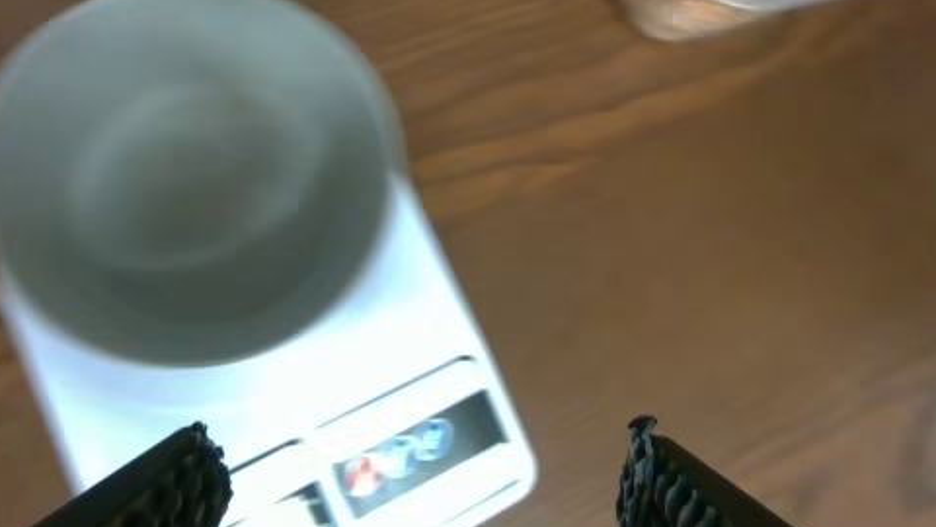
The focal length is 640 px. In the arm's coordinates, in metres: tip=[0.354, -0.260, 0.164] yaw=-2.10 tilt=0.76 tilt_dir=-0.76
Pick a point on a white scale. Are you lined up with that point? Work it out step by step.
White scale: at (351, 504)
Spot straight below the gripper: (339, 444)
Gap right in the image: about 0.005 m
Gap up in the image: about -0.021 m
Image right, in the arm's axes = (cos(yaw), sin(yaw)) = (cos(-2.10), sin(-2.10)) = (-0.505, -0.863)
Image up, in the arm's axes = (-sin(yaw), cos(yaw)) = (0.863, -0.505)
Move = gap right * image right + gap up * image up = 0.005 * (-0.505, -0.863) + (-0.021) * (0.863, -0.505) = (-0.021, 0.006) m
Goal = tip + move = (0.354, -0.260) + (-0.021, 0.006) = (0.333, -0.254) m
Distance to move = sqrt((-0.021)^2 + 0.006^2) = 0.022 m
Lined up (within 0.02 m)? 0.022 >= 0.02, so no
